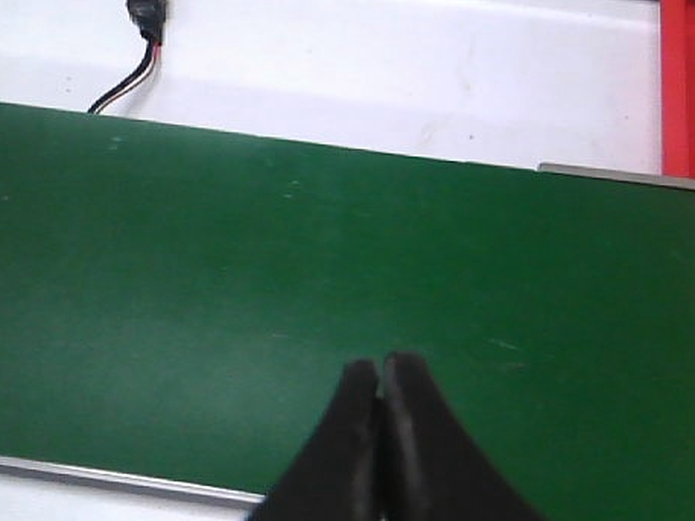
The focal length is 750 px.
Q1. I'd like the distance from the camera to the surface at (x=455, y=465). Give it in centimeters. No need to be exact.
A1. 8 cm

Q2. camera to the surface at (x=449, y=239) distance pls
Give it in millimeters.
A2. 311 mm

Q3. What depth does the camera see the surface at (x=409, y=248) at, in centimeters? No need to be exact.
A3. 31 cm

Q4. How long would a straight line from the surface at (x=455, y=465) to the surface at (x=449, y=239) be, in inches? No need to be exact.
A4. 9 in

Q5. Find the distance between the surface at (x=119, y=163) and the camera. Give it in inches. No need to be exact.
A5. 13 in

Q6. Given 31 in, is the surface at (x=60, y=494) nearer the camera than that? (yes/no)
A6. yes

